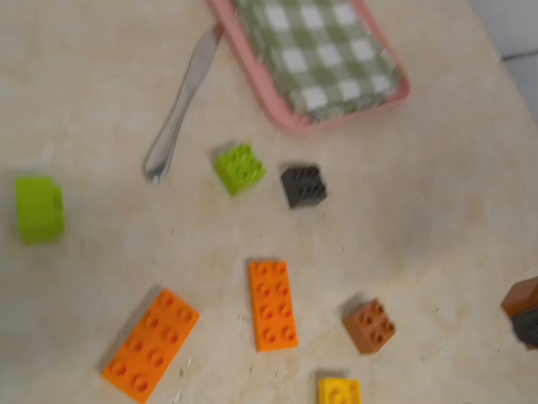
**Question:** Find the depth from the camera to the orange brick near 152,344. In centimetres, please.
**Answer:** The camera is 24.8 centimetres from the orange brick near 152,344.

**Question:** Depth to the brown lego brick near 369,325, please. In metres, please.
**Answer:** It's 0.314 metres away.

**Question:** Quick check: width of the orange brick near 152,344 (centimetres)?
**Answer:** Maybe 3.1 centimetres.

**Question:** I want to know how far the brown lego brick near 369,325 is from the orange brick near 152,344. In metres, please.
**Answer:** About 0.171 metres.

